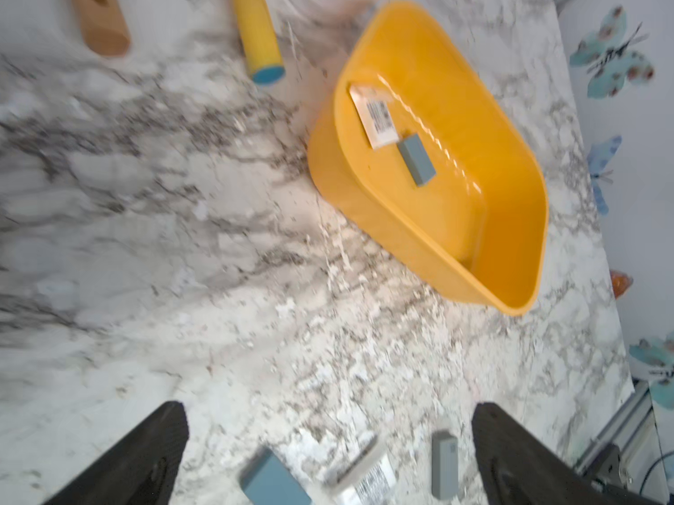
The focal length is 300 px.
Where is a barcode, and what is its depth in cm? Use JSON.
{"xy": [377, 108], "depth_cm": 27.9}
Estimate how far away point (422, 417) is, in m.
0.276
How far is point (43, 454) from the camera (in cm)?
14.7
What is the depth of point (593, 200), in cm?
55.6
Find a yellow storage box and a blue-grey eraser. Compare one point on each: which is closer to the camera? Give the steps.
Yellow storage box: pixel (463, 226), depth: about 33.6 cm
Blue-grey eraser: pixel (413, 152), depth: about 29.4 cm
Comparison: 29.4 < 33.6
Closer to the camera: blue-grey eraser
